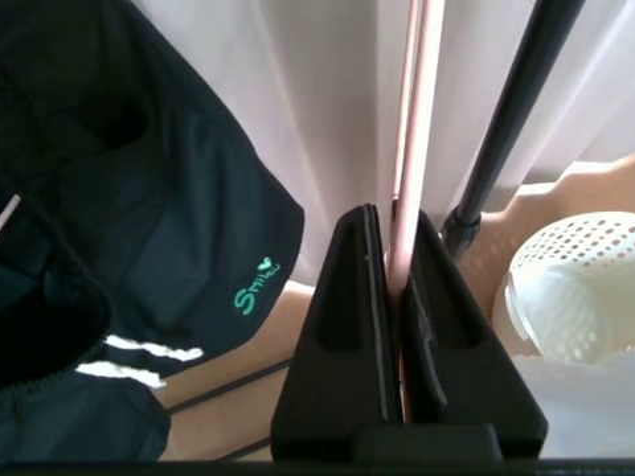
Which one is more distant from the lens: the point at (x=582, y=206) or the point at (x=352, y=35)?
A: the point at (x=352, y=35)
B: the point at (x=582, y=206)

B

In this picture, how far from the camera is the point at (x=181, y=450)?
A: 80.2 inches
B: 25.2 inches
C: 45.0 inches
D: 14.1 inches

C

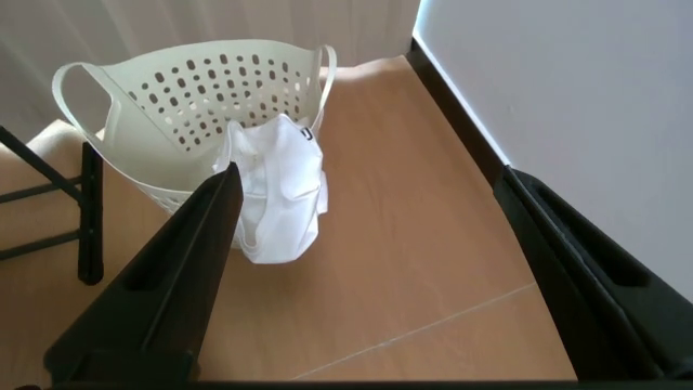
Which one is more distant from the lens: the point at (x=208, y=17) or the point at (x=667, y=75)?
A: the point at (x=667, y=75)
B: the point at (x=208, y=17)

B

In this picture, how far from the camera is the point at (x=349, y=129)?
A: 82.9 inches
B: 40.7 inches

B

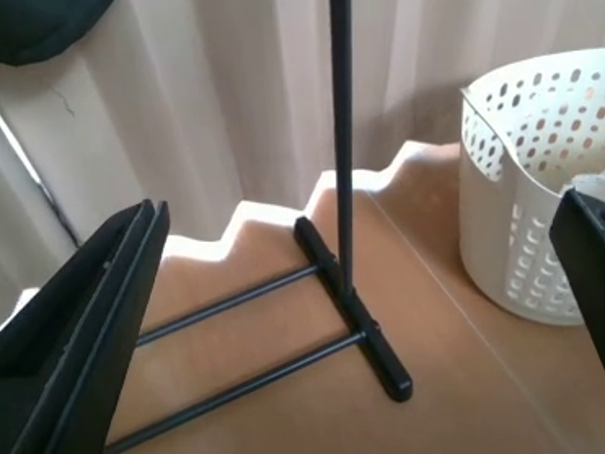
Which one is more distant from the lens: the point at (x=419, y=307) or the point at (x=237, y=234)?
A: the point at (x=237, y=234)
B: the point at (x=419, y=307)

A

In this picture, how far from the camera is the point at (x=359, y=276)?
A: 253.7 inches
B: 74.1 inches
C: 137.1 inches
D: 40.1 inches

D

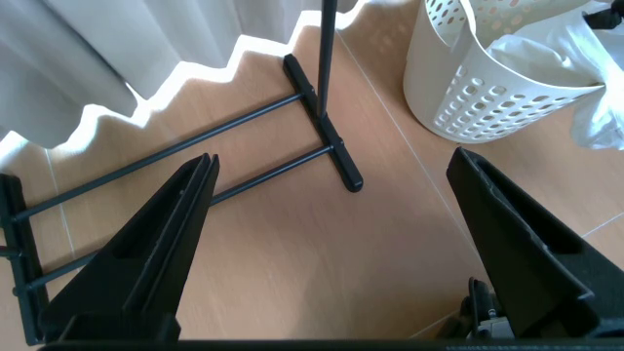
Which one is more distant from the lens: the point at (x=448, y=91) or the point at (x=271, y=87)?
A: the point at (x=448, y=91)
B: the point at (x=271, y=87)

B

In this picture, how far from the camera is the point at (x=51, y=104)?
A: 54.9 inches
B: 218.8 inches
C: 109.6 inches
D: 27.5 inches

D

